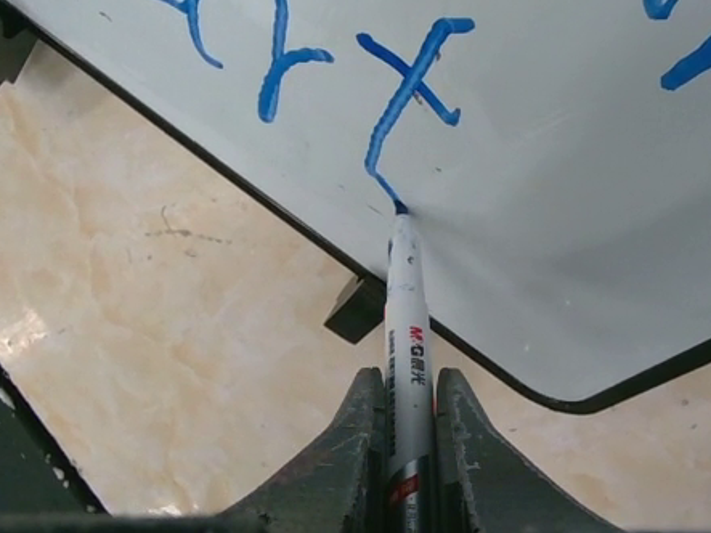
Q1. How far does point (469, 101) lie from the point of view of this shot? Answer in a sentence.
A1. The estimated depth of point (469, 101) from the camera is 14 centimeters.

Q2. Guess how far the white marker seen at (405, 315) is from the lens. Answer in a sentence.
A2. The scene depth at the white marker seen at (405, 315) is 15 centimeters.

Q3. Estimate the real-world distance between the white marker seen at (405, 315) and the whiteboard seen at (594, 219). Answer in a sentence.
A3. Taking depth into account, the white marker seen at (405, 315) and the whiteboard seen at (594, 219) are 5 centimeters apart.

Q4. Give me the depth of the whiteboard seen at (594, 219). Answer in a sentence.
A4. Looking through the camera, the whiteboard seen at (594, 219) is about 15 centimeters away.

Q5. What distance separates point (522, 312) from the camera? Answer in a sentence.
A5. Seen from the camera, point (522, 312) lies at a depth of 19 centimeters.

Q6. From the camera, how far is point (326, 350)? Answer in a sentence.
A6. By my estimate, point (326, 350) is 26 centimeters from the camera.

